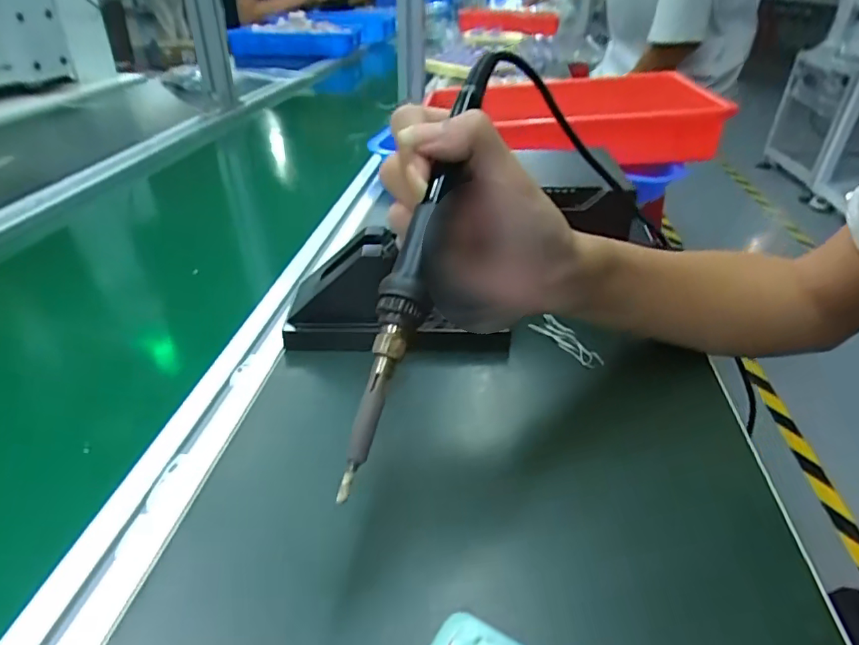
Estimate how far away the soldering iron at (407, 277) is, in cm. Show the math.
Opposite edges: (535, 70), (336, 502)
Actual size parallel to the image plane ≈ 20.5 cm
Apparent size = √((535 - 336)² + (502 - 70)²) = 476 px
Focal length ≈ 530 px
Distance from the camera = focal length · actual size / apparent size = 530 · 20.5 / 476 = 22.8 cm
